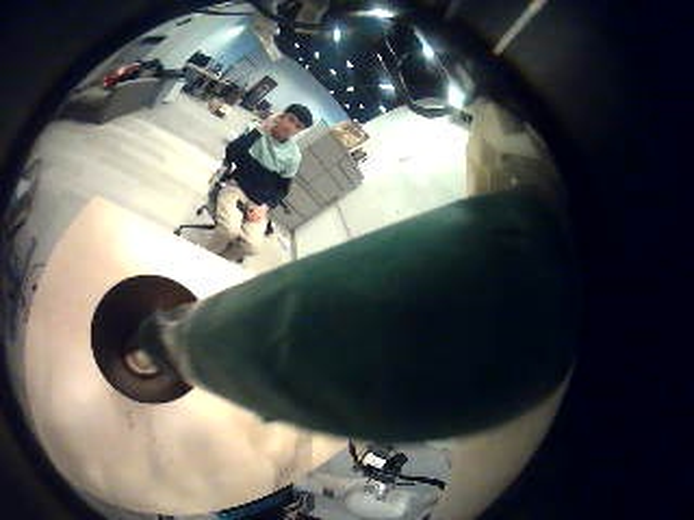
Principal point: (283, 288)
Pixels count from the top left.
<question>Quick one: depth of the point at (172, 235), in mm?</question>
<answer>approx. 398 mm</answer>
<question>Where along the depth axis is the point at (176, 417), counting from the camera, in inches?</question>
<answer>approx. 9.6 in</answer>
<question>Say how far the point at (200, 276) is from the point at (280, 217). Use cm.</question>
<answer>approx. 215.5 cm</answer>
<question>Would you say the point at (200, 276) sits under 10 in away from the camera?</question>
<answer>no</answer>
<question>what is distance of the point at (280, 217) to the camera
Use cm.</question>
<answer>approx. 231.7 cm</answer>
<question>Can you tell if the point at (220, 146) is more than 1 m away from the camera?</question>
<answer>yes</answer>
